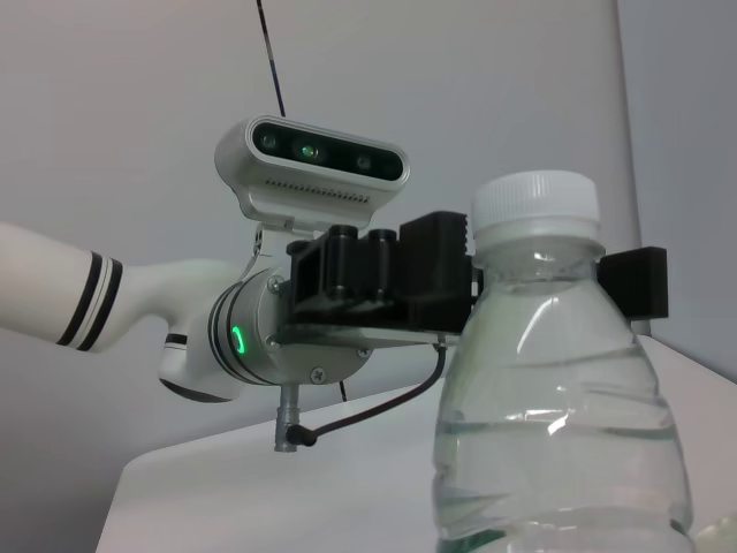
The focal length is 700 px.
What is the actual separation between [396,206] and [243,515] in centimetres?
34.2

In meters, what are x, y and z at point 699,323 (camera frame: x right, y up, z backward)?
(0.331, -0.046, -0.720)

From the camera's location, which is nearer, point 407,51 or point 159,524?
point 159,524

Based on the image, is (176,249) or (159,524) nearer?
(159,524)

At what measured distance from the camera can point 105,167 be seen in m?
0.678

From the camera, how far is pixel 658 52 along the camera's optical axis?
0.679m

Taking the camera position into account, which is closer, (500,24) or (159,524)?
(159,524)

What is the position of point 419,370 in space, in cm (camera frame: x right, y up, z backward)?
(5.1, -10.7, -80.8)

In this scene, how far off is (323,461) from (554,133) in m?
0.422

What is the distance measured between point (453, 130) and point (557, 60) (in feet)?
0.437

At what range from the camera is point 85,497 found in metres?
0.748

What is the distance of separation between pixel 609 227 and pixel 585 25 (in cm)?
21.9

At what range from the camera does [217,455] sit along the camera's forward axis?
0.714 metres

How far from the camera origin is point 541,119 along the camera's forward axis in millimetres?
752

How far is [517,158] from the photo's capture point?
29.82 inches

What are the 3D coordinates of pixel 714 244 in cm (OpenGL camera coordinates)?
(31.9, 3.2, -66.5)

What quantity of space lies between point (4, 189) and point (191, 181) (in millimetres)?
170

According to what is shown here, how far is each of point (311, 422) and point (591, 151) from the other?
42.4 cm

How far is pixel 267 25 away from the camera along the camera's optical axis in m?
0.712

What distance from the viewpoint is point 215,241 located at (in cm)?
71.9

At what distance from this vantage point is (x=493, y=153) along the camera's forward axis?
75.2cm
